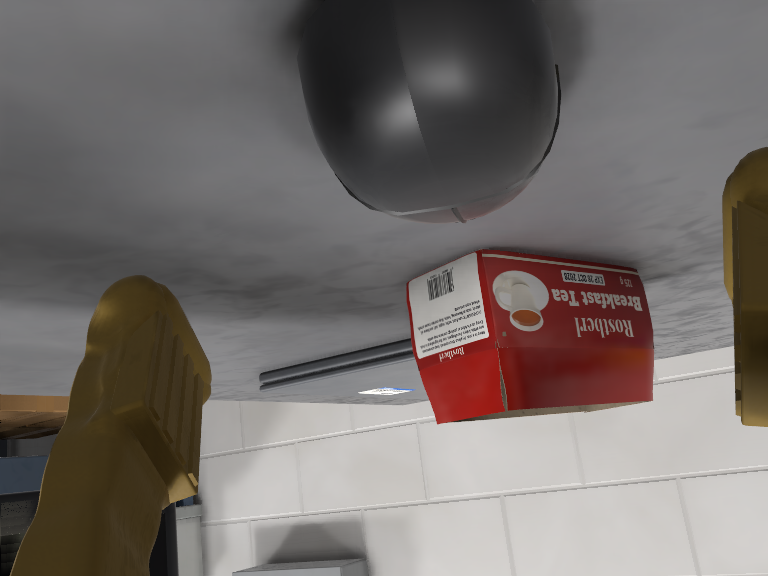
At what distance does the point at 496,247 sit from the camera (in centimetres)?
35.3

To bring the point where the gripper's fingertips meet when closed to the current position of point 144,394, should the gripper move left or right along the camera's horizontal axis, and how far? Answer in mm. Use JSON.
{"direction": "left", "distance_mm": 48}

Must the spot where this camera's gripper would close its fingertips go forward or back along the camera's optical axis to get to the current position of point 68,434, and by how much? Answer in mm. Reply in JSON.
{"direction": "back", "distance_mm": 28}

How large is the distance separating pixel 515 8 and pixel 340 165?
52 millimetres

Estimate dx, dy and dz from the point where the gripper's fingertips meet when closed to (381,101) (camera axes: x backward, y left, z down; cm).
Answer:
(-0.7, 1.1, -3.6)

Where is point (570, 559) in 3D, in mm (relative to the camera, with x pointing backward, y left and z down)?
(-1561, -415, 604)

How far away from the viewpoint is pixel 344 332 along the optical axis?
1.681ft

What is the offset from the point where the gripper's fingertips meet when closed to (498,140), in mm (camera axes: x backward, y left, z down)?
(-18, -15, -30)

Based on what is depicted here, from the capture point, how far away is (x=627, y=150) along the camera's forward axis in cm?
25.6

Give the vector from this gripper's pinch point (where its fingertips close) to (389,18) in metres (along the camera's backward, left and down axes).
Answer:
(-0.002, 0.009, -0.051)

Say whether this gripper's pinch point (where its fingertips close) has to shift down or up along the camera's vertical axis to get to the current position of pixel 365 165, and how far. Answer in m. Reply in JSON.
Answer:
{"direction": "up", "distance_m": 0.026}

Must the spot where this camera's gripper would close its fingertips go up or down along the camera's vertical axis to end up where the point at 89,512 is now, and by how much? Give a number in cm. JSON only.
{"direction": "down", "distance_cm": 3.2}

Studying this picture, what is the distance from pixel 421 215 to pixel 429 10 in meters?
0.062

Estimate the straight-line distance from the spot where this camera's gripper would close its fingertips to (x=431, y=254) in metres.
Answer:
0.216

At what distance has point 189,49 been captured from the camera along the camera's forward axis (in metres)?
0.166

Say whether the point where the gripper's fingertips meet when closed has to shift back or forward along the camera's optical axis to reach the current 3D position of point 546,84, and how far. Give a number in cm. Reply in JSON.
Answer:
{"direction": "forward", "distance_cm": 2.4}

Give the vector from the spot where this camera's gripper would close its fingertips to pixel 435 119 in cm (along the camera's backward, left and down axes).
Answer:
(-0.9, 0.0, -3.3)

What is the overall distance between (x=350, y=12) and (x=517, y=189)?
0.067 meters

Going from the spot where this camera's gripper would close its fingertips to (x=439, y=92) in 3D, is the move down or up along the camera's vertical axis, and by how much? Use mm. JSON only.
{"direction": "up", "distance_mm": 37}

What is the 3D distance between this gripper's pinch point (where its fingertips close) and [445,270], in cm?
23.1
